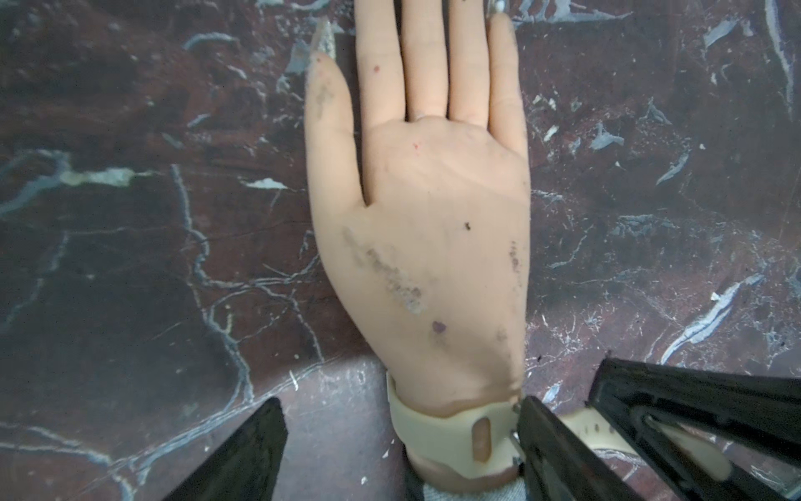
Q1. Could you tell me the side and height adjustment to line the gripper up with the watch @ x=439, y=439? Report lengths in cm. Just the number. Use signs: + is right and up.
A1. [+1.4, -1.1]

